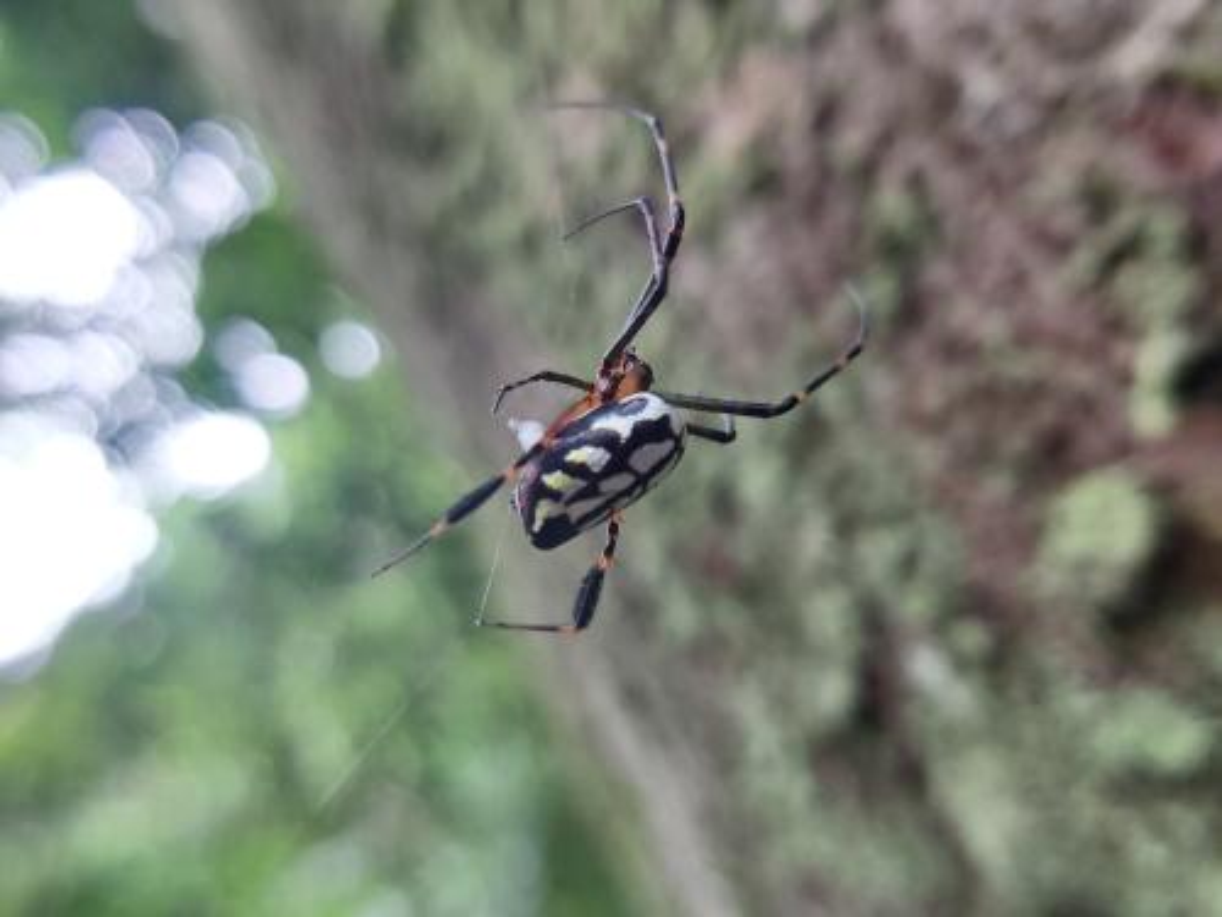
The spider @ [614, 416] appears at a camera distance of 8 centimeters.
